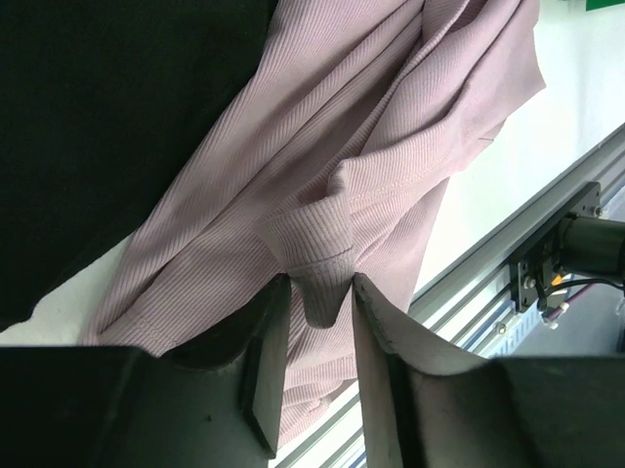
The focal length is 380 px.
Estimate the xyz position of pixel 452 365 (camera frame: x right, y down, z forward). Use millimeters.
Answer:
(23, 22, 65)

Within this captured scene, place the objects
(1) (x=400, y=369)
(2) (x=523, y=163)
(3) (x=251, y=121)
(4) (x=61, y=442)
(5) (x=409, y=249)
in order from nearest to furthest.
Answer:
(4) (x=61, y=442), (1) (x=400, y=369), (3) (x=251, y=121), (5) (x=409, y=249), (2) (x=523, y=163)

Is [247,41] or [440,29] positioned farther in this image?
[440,29]

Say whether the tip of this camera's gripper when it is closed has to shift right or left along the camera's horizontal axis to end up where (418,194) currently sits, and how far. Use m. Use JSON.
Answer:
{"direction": "right", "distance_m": 0.052}

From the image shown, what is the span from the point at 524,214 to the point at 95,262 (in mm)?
364

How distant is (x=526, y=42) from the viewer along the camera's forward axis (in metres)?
0.231

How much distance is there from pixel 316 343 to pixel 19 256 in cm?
11.4

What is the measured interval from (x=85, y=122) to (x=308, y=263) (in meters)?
0.082

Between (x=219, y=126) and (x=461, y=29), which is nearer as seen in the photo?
(x=219, y=126)

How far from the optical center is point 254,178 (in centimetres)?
16.7

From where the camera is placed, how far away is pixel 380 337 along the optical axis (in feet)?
0.279

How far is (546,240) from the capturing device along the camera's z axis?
15.04 inches

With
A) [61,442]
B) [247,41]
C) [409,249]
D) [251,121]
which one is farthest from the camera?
[409,249]

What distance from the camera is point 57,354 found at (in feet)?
0.113

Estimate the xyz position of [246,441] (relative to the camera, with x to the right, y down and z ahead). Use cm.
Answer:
(-1.3, 3.8, 7.0)

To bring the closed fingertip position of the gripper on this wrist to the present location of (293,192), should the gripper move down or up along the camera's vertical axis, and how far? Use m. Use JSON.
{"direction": "up", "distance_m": 0.038}

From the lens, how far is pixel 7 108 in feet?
0.327

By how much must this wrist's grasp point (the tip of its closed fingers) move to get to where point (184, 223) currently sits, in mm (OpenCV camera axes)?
(-55, -24, 5)

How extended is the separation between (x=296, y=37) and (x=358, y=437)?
25.8cm

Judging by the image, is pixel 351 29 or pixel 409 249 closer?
pixel 351 29

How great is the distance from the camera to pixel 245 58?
13.9 cm

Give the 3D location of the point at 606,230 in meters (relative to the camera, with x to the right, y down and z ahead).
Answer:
(0.285, -0.004, 0.372)

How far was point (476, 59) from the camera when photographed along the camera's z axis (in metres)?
0.190

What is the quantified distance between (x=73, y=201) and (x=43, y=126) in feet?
0.079

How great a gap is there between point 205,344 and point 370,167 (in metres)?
0.108

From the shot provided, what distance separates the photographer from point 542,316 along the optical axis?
0.441 m

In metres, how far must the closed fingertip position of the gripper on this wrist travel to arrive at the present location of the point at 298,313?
0.023
